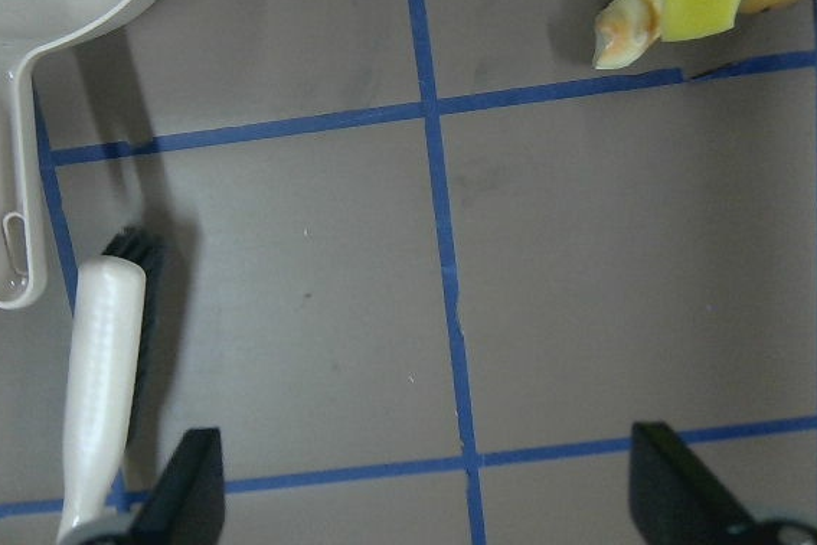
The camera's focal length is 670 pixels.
The left/right displacement of the dustpan handle at (2, 116) relative to the tool tip is 20.9 cm to the left.
Moving straight along its axis, the tool tip reaches the level of the dustpan handle at (2, 116) after 19.7 cm.
For the arm to point straight at the dustpan handle at (2, 116), its up/down shift in the gripper's own frame is 8.2 cm up.
